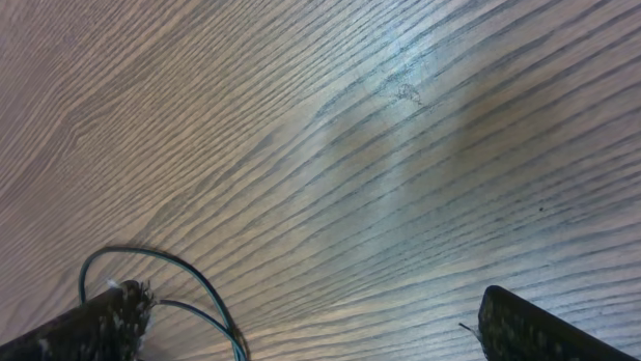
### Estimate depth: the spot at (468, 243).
around 188 millimetres

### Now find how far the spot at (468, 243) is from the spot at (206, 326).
around 216 millimetres

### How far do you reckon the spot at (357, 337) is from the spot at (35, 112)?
around 313 millimetres

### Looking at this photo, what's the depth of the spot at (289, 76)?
around 195 millimetres

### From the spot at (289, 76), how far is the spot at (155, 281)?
around 210 millimetres

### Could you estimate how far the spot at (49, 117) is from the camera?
around 272 millimetres

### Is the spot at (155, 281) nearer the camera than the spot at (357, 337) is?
nope

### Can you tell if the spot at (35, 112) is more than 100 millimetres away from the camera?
yep

